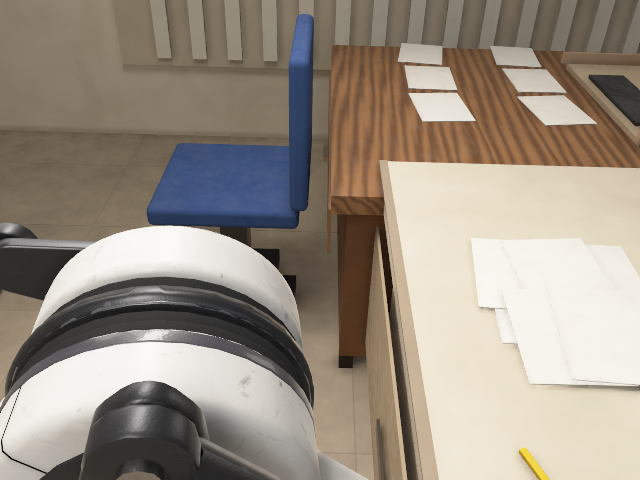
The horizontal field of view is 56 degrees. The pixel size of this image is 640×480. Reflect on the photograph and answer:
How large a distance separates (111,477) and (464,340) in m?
1.141

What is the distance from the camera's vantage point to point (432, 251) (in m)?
1.462

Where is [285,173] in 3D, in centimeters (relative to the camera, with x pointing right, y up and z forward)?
(-12.4, 23.9, 217.3)

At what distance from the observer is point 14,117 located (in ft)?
11.857

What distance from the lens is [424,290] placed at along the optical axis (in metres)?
1.341

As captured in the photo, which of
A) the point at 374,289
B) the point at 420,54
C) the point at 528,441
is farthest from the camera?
the point at 420,54

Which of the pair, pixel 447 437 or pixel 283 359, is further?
pixel 447 437

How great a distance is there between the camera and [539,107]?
222.3cm

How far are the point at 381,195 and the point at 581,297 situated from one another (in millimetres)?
607

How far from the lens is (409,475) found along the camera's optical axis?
1.503m

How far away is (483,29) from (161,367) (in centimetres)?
334.6

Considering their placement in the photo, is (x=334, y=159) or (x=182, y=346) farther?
(x=334, y=159)

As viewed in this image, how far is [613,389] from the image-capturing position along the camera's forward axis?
111.9cm

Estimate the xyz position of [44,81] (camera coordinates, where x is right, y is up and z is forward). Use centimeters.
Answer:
(-158.7, 91.3, 348.2)

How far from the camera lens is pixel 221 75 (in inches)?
135.65

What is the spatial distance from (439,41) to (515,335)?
94.92 inches

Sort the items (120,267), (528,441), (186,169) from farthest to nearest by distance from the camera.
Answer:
(186,169) > (528,441) > (120,267)

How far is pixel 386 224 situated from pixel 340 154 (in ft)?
1.184

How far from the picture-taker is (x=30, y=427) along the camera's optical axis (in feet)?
0.557

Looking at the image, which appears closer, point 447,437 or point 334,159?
point 447,437

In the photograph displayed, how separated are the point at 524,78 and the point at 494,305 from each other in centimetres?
149.3

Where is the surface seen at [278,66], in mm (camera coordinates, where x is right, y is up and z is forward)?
(-230, 961, 3349)

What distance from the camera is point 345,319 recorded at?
2.030 meters
